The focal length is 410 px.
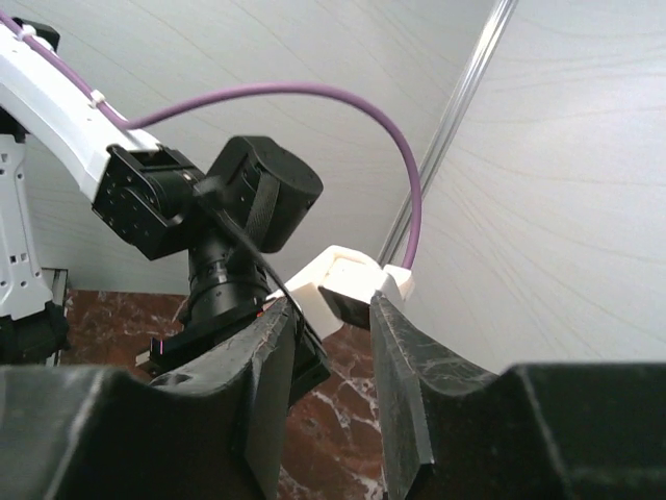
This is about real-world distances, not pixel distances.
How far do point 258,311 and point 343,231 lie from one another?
30.41 inches

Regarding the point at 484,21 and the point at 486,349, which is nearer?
the point at 486,349

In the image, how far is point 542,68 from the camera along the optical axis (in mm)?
775

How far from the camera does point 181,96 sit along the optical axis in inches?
27.86

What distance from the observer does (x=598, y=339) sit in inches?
25.43

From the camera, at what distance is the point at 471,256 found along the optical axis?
0.876 m

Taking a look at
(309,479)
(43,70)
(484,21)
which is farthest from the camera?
(484,21)

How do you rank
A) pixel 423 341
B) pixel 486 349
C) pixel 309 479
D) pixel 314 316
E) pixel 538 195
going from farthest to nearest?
pixel 486 349 → pixel 538 195 → pixel 309 479 → pixel 314 316 → pixel 423 341

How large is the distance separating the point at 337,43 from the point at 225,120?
26.0cm

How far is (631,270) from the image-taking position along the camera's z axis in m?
0.617

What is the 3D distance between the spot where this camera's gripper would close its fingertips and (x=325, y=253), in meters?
0.125

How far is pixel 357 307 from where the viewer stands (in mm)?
246

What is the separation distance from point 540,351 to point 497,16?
2.283 feet

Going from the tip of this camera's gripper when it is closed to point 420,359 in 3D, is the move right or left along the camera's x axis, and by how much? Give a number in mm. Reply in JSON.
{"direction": "right", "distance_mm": 23}

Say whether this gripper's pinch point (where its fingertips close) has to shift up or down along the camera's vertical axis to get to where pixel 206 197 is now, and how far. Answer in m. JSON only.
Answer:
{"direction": "up", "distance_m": 0.058}

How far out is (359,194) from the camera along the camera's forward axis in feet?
3.185

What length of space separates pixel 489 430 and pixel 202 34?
0.779 meters

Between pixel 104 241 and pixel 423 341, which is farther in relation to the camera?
pixel 104 241

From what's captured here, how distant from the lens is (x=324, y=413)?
69.1 cm

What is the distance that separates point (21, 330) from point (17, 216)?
0.124 meters

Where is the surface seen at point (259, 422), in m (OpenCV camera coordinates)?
(-0.013, 0.029, 0.069)

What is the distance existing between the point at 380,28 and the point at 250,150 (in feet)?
2.142

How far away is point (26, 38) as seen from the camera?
336 mm

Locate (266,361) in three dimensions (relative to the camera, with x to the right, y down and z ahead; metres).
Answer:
(-0.014, 0.022, 0.084)

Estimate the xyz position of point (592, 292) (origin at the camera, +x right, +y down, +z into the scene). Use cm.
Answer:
(41.9, 6.3, 66.0)

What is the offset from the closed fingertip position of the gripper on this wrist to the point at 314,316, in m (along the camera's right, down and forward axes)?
(-0.008, 0.024, 0.122)
